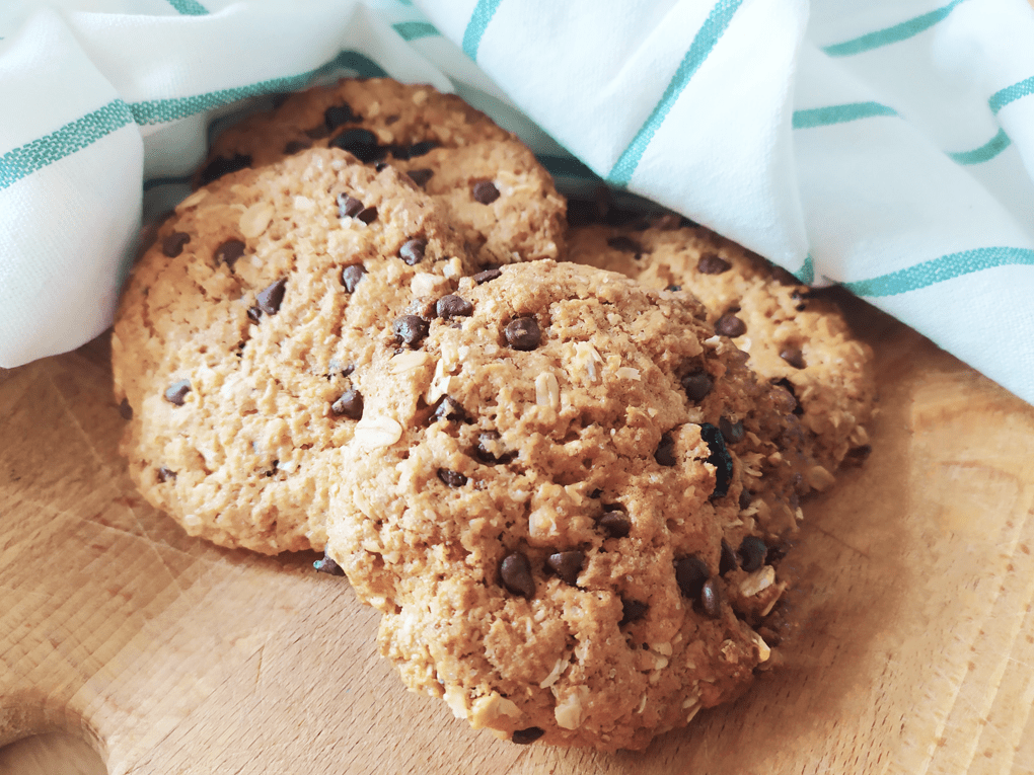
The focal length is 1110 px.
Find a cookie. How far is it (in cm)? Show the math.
Location: (563, 510)
Endpoints: (521, 265), (600, 745)
Size in pixels = √((600 − 521)² + (745 − 265)²) = 486 px
Actual size ≈ 7.8 cm
Depth = focal length × actual size / size in pixels = 1110 × 7.8 / 486 = 17.8 cm
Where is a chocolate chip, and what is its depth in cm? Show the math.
Location: (718, 459)
Endpoints: (710, 422), (724, 496)
Size in pixels = √((724 − 710)² + (496 − 422)²) = 75 px
Actual size ≈ 1.3 cm
Depth = focal length × actual size / size in pixels = 1110 × 1.3 / 75 = 19.2 cm
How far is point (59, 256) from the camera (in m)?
0.209
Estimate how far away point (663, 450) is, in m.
0.183
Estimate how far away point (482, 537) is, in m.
0.174
